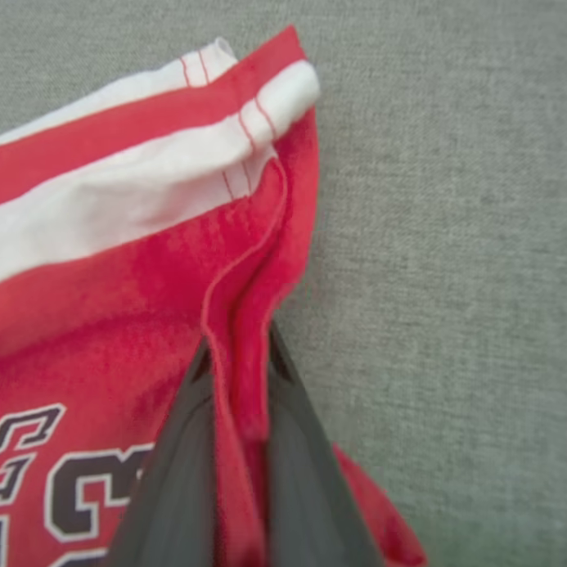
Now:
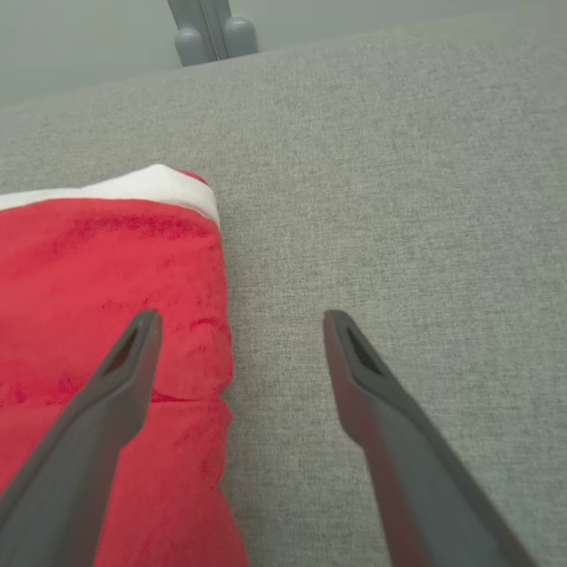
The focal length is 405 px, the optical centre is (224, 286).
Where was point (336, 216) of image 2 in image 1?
[532, 324]
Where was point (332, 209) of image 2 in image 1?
[525, 302]
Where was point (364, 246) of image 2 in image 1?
out of view
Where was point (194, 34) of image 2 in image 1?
out of view
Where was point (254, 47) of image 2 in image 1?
out of view
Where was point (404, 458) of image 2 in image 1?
on the gripper
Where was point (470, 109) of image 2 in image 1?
out of view
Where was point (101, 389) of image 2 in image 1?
on the gripper
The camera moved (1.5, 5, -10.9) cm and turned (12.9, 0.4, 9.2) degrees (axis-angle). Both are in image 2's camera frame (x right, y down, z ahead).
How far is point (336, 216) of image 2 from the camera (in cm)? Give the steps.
Same point in image 1: (532, 324)
Lens distortion: too large to triangulate
Depth ≈ 19.3 cm
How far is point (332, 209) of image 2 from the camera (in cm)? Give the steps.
Same point in image 1: (525, 302)
Lens distortion: small
Without the rotation = (525, 302) rotated by (-12.9, -0.4, -9.2) degrees = (533, 345)
Disparity in x = 533 - 332 = 201 px
Pixels from centre = 533 - 224 = 309 px
Depth = (focal length * move right - pixels from centre * move ahead) / disparity = (405 * 1.5 - 309 * (-10.9)) / 201 = (607.5 - (-3368.1)) / 201 = 3975.6 / 201 = 19.8 cm
